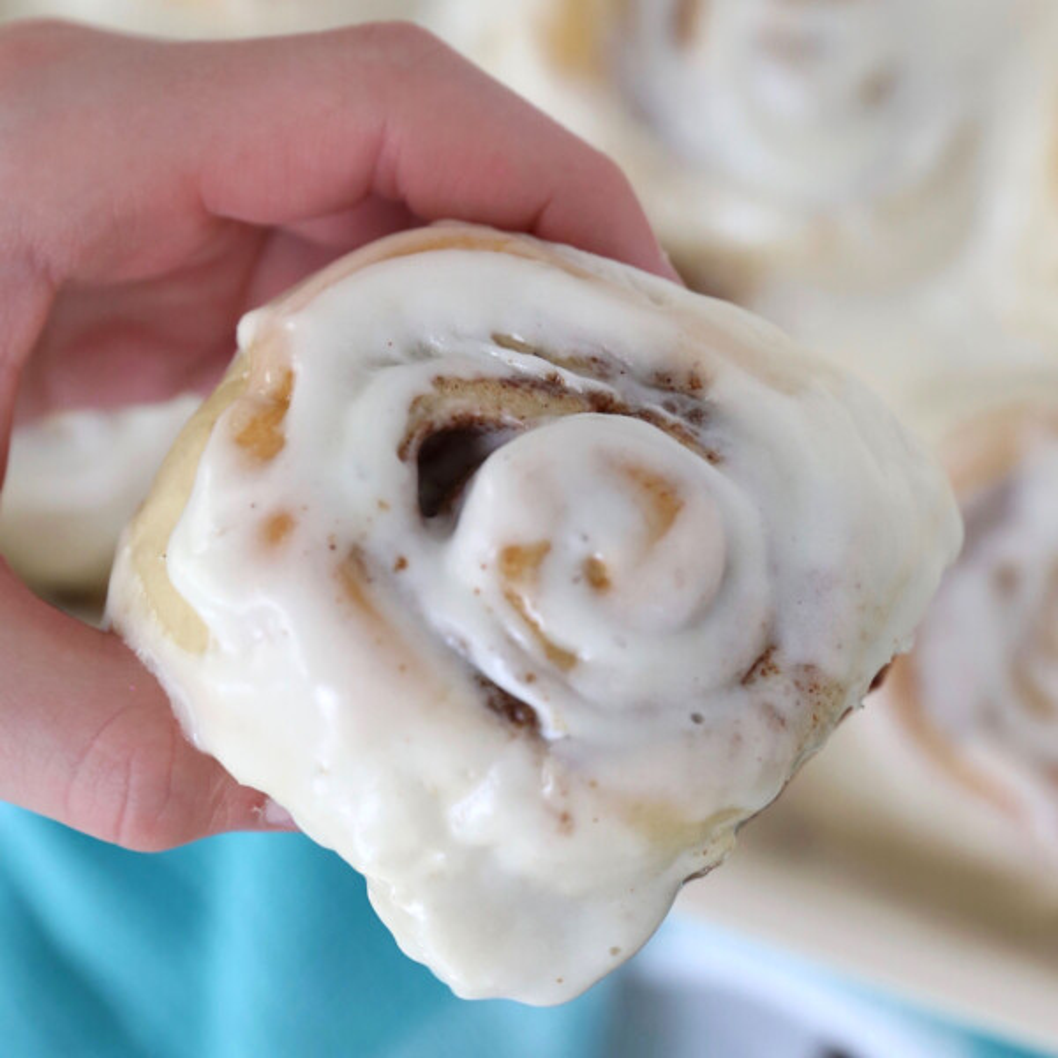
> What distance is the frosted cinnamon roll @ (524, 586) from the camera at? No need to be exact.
22 cm
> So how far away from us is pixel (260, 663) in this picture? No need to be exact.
22 cm
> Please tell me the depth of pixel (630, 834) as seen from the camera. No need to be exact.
22 cm
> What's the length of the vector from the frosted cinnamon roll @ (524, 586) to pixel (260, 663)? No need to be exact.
3 cm
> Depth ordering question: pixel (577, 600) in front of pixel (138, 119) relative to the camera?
yep
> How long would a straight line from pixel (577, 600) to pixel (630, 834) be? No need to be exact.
3 cm
